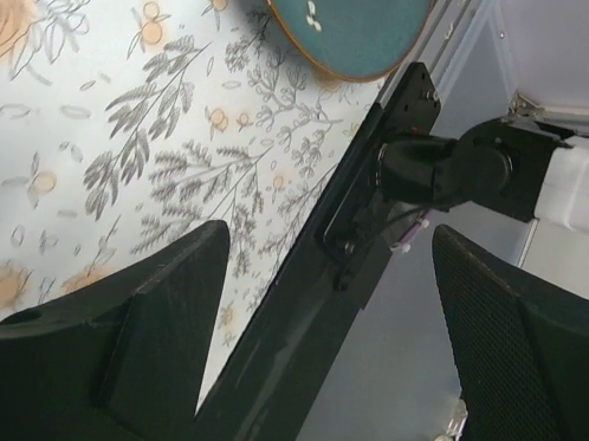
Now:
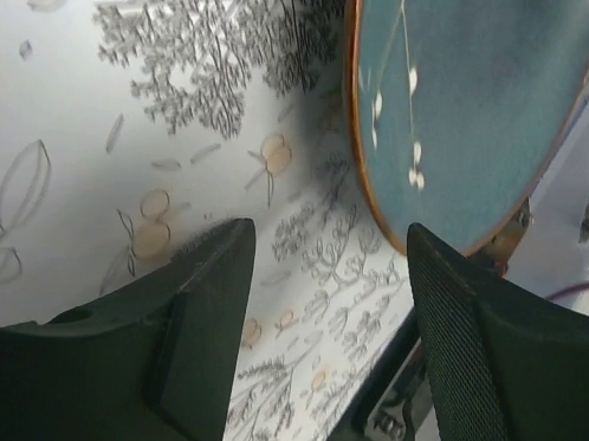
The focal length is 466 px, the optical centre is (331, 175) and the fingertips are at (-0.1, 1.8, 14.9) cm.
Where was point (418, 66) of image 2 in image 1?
out of view
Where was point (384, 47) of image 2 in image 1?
out of view
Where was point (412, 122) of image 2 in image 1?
out of view
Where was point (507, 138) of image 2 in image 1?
[386, 13]
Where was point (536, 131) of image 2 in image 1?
[409, 11]
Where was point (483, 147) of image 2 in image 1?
[366, 16]
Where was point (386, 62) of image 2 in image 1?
out of view
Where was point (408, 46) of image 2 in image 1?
out of view
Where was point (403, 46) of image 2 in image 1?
out of view
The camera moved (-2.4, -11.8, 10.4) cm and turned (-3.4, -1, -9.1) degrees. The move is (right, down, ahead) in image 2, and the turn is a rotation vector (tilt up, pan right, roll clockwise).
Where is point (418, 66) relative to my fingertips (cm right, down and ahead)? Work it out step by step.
Same point in image 1: out of view, so can't triangulate
Depth by eye: about 17.7 cm
Right of the camera = (x - centre x) * depth / focal length = (418 - 331) * 17.7 / 466 = 3.3 cm
Down from the camera = (y - centre y) * depth / focal length = (66 - 175) * 17.7 / 466 = -4.1 cm
Offset = (right, down, depth) - fingertips = (3.3, -4.1, 17.7) - (-0.1, 1.8, 14.9) = (3.4, -5.9, 2.8) cm
Is that point where the fingertips would close? no
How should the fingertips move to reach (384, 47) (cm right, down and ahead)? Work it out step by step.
Same point in image 1: out of view, so can't triangulate
Depth by eye: about 15.1 cm
Right of the camera = (x - centre x) * depth / focal length = (384 - 331) * 15.1 / 466 = 1.7 cm
Down from the camera = (y - centre y) * depth / focal length = (47 - 175) * 15.1 / 466 = -4.1 cm
Offset = (right, down, depth) - fingertips = (1.7, -4.1, 15.1) - (-0.1, 1.8, 14.9) = (1.8, -5.9, 0.2) cm
Is that point where the fingertips would close? no
